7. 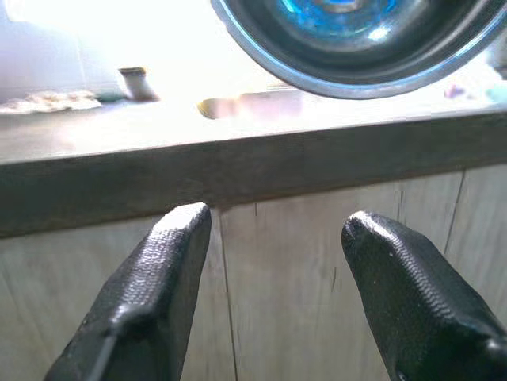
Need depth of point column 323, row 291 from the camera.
Roughly 58 centimetres from the viewpoint.

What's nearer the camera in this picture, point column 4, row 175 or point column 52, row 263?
Point column 4, row 175 is closer.

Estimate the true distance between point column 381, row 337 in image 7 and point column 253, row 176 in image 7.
35 centimetres

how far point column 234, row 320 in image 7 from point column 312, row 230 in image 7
About 21 centimetres, straight-line.

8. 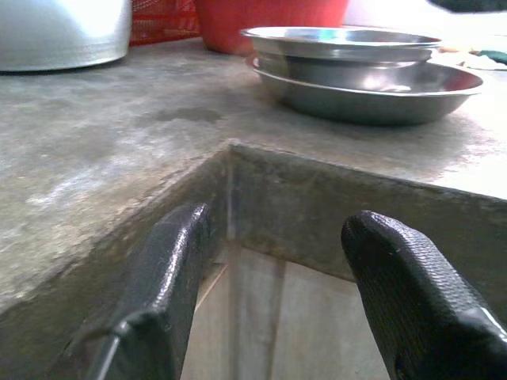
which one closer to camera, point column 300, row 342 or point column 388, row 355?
That would be point column 388, row 355.

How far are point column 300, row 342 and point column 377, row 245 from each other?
Just about 25 centimetres.

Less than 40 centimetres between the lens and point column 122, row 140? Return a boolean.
true

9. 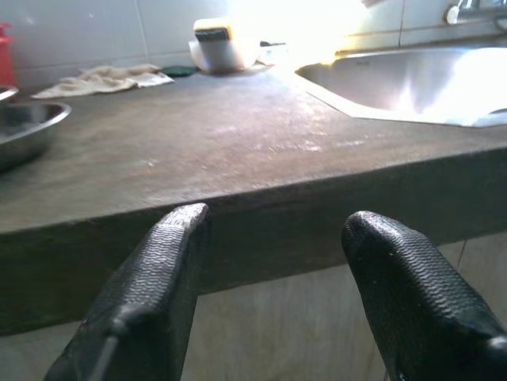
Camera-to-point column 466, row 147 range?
It's roughly 22 centimetres from the lens.

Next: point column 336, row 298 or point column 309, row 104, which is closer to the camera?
I'd say point column 336, row 298.

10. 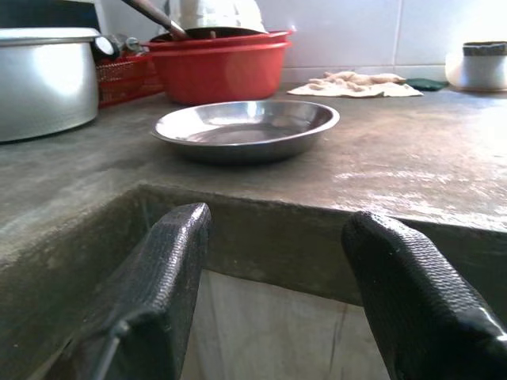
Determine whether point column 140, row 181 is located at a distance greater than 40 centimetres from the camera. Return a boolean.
false

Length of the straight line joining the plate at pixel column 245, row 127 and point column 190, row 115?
Close to 7 centimetres.

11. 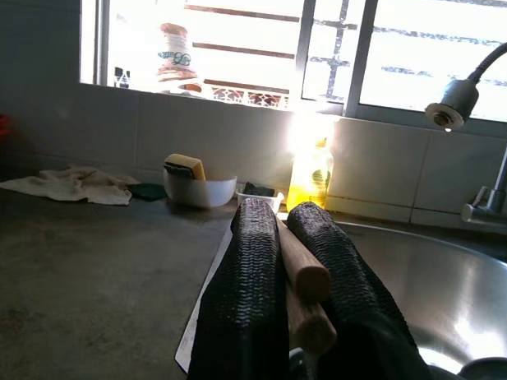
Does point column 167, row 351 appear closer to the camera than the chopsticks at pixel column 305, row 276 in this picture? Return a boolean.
false

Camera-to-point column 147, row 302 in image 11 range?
Somewhere near 30 centimetres.

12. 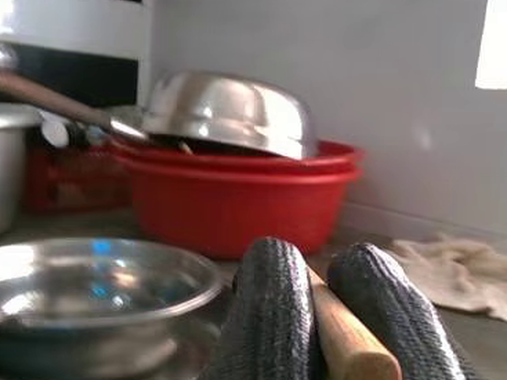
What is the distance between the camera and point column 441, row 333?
Around 7 centimetres.

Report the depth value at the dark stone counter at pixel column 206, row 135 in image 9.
The camera is 29 centimetres from the dark stone counter at pixel column 206, row 135 in image 9.

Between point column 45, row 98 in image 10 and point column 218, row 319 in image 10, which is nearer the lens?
Point column 218, row 319 in image 10 is nearer the lens.

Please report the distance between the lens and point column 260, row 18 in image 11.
I'd say 73 centimetres.

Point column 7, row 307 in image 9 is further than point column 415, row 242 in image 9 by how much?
13 centimetres behind.

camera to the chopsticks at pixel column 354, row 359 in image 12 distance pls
Looks like 6 centimetres.

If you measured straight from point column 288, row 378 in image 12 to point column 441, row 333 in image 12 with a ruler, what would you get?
I get 2 centimetres.

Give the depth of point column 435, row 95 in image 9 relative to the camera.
I'd say 73 centimetres.

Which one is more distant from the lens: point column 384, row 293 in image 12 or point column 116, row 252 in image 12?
Point column 116, row 252 in image 12, it's more distant.

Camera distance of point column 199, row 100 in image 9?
It's 42 centimetres away.

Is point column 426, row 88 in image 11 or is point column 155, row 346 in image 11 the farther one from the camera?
Point column 426, row 88 in image 11 is further away.

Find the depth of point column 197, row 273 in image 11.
36 centimetres, roughly.

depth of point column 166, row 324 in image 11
Looks like 27 centimetres.

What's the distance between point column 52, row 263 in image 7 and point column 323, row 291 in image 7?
The distance is about 43 centimetres.

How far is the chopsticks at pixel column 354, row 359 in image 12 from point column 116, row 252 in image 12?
About 35 centimetres, straight-line.

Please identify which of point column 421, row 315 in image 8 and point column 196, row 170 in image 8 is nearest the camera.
Closer: point column 421, row 315 in image 8

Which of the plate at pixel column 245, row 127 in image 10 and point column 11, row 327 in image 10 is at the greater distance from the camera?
The farther one is the plate at pixel column 245, row 127 in image 10.

